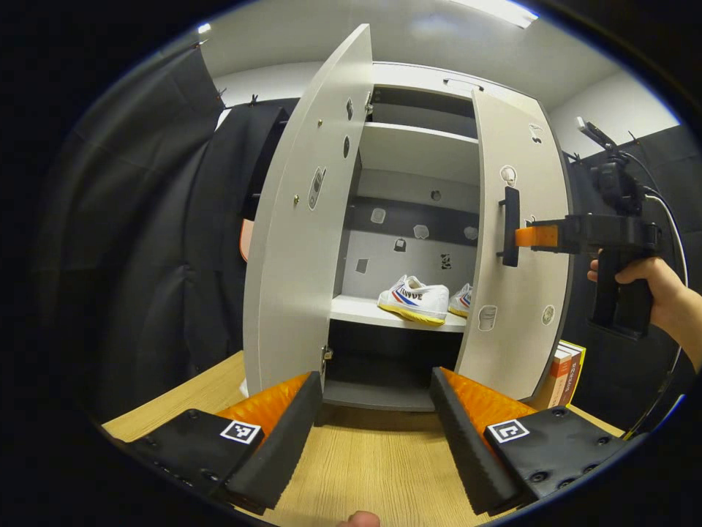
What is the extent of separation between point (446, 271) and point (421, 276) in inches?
3.25

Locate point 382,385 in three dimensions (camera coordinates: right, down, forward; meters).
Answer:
(0.064, 0.314, 0.462)

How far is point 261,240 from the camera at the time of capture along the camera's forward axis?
0.153 m

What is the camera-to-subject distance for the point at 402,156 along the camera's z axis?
22.40 inches

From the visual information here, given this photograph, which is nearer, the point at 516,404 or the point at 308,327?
the point at 516,404

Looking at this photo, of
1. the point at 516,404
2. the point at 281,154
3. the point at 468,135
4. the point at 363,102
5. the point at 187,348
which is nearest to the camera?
the point at 516,404

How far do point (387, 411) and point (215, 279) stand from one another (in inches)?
33.40

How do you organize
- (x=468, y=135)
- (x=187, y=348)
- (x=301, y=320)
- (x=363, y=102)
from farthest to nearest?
1. (x=187, y=348)
2. (x=468, y=135)
3. (x=363, y=102)
4. (x=301, y=320)

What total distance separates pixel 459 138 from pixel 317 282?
47.4cm

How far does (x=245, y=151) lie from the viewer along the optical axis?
2.983ft

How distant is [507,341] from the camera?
0.287 m

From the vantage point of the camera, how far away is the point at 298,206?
0.648ft

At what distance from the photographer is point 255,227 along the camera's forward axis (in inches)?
6.07

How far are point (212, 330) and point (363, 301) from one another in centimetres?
70.8

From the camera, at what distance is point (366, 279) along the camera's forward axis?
69.8 cm

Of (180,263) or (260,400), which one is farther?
(180,263)

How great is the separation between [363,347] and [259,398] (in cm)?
63.0

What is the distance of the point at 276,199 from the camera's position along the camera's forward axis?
0.154 m

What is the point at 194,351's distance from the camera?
2.552 ft

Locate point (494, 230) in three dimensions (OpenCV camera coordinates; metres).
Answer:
(0.204, -0.054, 0.286)

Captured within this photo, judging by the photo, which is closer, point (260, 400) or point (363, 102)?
point (260, 400)

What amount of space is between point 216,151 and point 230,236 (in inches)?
18.71

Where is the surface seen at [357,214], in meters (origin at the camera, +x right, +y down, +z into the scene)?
(0.019, -0.168, 0.695)
